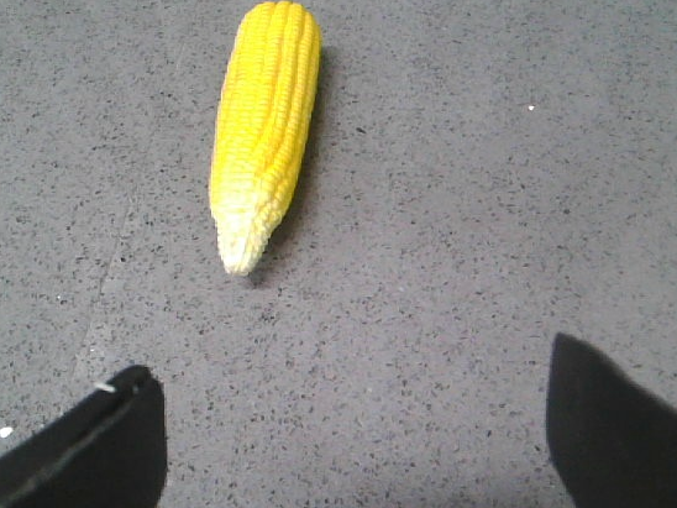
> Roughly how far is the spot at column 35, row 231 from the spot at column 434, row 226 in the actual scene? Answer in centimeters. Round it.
21
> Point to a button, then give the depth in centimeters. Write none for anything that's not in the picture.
none
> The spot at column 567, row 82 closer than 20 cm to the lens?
Nope.
